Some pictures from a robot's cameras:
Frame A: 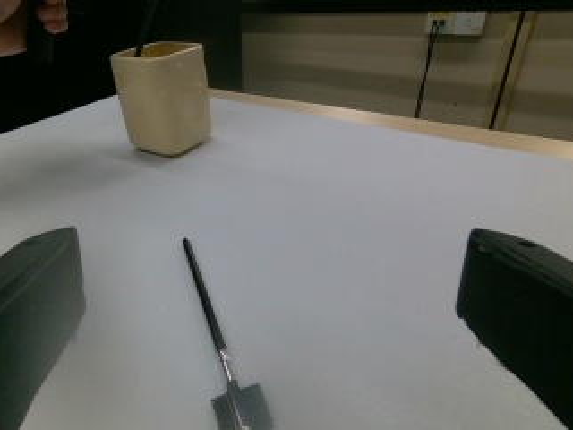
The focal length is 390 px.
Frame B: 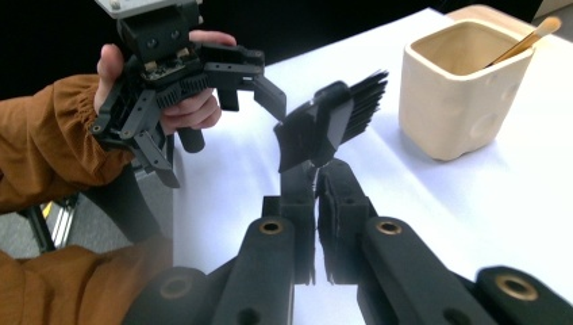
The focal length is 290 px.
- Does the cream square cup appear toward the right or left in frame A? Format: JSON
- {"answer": "left"}
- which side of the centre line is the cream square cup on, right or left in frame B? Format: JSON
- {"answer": "right"}
